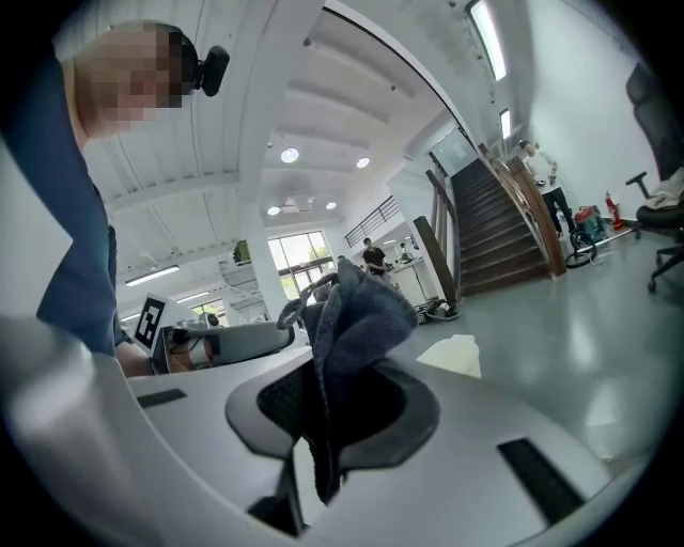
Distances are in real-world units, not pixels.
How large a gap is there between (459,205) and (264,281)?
169.05 inches

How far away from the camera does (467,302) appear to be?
5.655ft

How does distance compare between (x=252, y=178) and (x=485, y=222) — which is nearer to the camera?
(x=252, y=178)

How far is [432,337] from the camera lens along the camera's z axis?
55.99 inches

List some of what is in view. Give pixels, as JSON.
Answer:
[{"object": "cloth", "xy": [348, 321]}]

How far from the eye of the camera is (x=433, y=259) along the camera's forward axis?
204.5 centimetres

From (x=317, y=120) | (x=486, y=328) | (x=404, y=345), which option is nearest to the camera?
(x=486, y=328)

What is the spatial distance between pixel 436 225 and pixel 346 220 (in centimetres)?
715.9

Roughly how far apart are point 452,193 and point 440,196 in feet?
3.491

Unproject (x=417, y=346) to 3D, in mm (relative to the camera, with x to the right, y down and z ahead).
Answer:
(734, 743, 1371)

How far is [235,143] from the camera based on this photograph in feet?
4.137

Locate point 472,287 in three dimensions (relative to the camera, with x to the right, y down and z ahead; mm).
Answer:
(1777, 254, 1805)

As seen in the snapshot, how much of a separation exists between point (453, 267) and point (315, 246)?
731.4 centimetres

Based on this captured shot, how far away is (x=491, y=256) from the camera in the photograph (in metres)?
1.796

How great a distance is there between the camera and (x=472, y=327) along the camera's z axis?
119.5cm

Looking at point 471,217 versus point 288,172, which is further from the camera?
point 288,172

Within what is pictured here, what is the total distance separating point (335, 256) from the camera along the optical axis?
8.833 metres

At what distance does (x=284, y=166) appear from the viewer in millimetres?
5057
